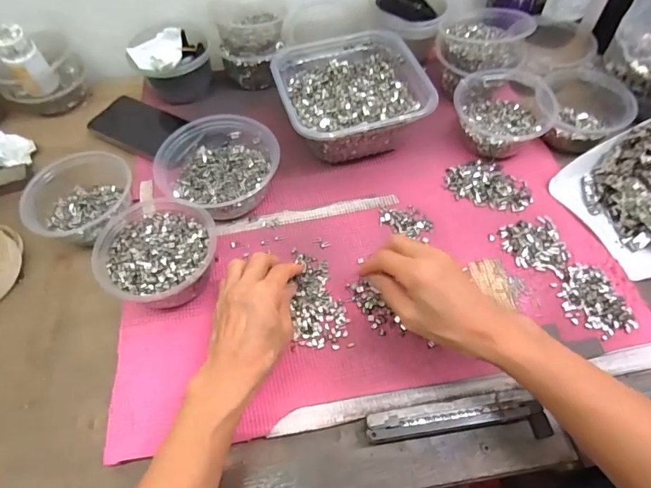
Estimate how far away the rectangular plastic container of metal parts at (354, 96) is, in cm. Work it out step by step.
Edge pixels: (286, 114), (429, 78)
Actual span ≈ 19.0 cm
Span in the image = √((429 − 286)² + (114 − 78)²) = 147 px
Focal length ≈ 420 px
Depth = focal length × actual span / span in the image = 420 × 19.0 / 147 = 54.3 cm
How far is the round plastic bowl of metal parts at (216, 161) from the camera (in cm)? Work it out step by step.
Edge pixels: (152, 167), (278, 167)
Actual span ≈ 15.0 cm
Span in the image = 278 − 152 = 126 px
Depth = focal length × actual span / span in the image = 420 × 15.0 / 126 = 50.0 cm
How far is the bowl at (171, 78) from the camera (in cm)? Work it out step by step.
Edge pixels: (128, 61), (210, 61)
Actual span ≈ 11.5 cm
Span in the image = 210 − 128 = 82 px
Depth = focal length × actual span / span in the image = 420 × 11.5 / 82 = 58.9 cm
